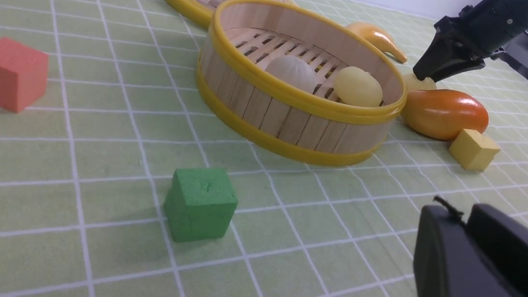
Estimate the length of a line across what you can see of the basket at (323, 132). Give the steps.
True span ≈ 19.2 cm
Edges: (204, 44), (389, 124)
Span in the image = √((389 − 204)² + (124 − 44)²) = 202 px
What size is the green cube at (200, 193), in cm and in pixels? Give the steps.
True span ≈ 4.6 cm
Edges: (200, 169), (201, 239)
Span in the image = √((201 − 200)² + (239 − 169)²) = 70 px
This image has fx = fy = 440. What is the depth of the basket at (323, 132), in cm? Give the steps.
Depth = focal length × true span / span in the image = 440 × 19.2 / 202 = 41.8 cm
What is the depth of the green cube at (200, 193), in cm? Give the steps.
Depth = focal length × true span / span in the image = 440 × 4.6 / 70 = 28.9 cm
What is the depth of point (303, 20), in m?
0.55
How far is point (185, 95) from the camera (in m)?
0.41
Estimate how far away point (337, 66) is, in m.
0.54
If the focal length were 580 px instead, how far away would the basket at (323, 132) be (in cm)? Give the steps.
Depth = focal length × true span / span in the image = 580 × 19.2 / 202 = 55.1 cm
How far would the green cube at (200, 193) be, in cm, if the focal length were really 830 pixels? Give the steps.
Depth = focal length × true span / span in the image = 830 × 4.6 / 70 = 54.5 cm
